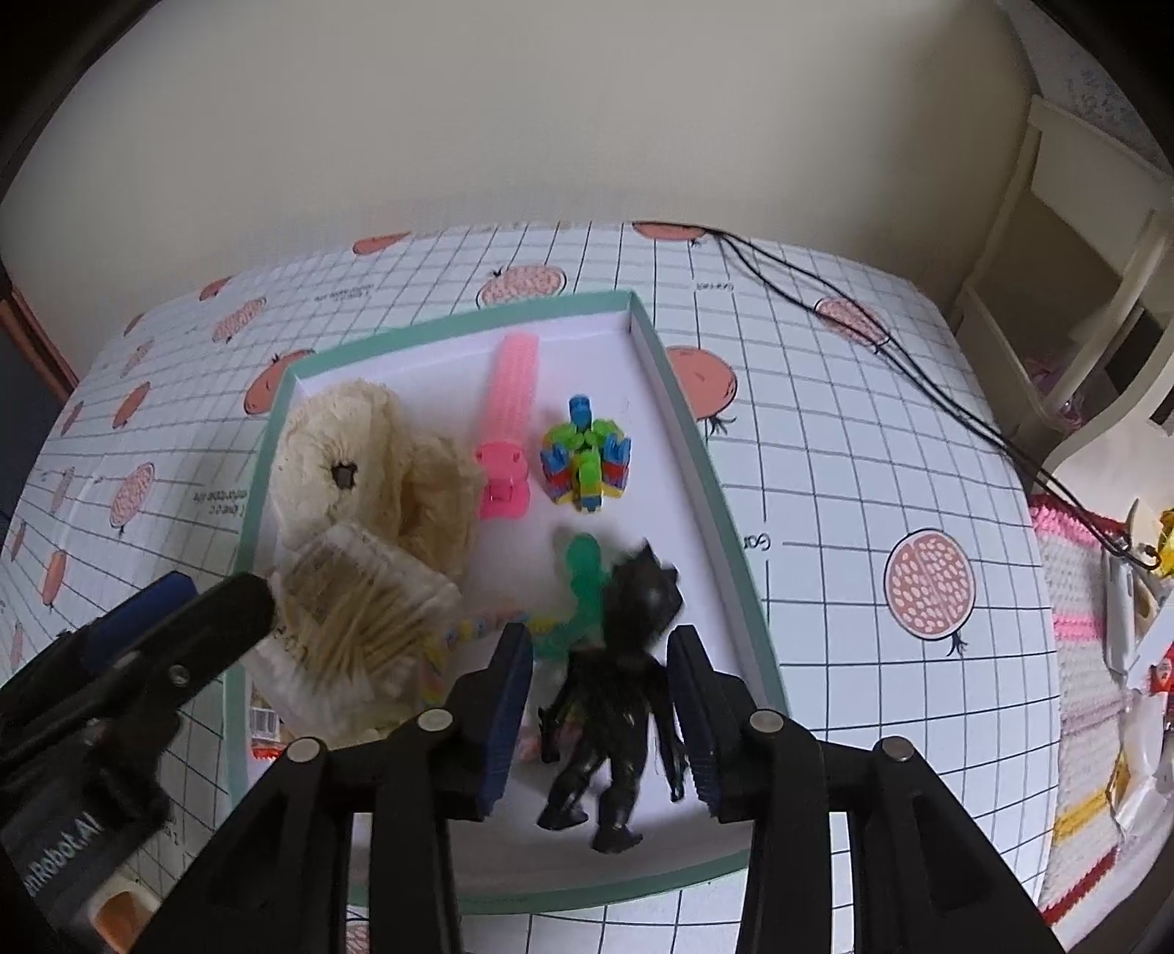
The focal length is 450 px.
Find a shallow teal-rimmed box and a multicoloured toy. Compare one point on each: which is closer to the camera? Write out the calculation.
Shallow teal-rimmed box: pixel (569, 306), depth ≈ 25.0 cm
Multicoloured toy: pixel (585, 452), depth ≈ 17.9 cm
Compare the depths: 17.9 < 25.0
Closer to the camera: multicoloured toy
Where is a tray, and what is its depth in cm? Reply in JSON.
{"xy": [601, 349], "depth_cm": 26.2}
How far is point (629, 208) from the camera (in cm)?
38.3
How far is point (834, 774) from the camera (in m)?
0.064
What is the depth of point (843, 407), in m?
0.244
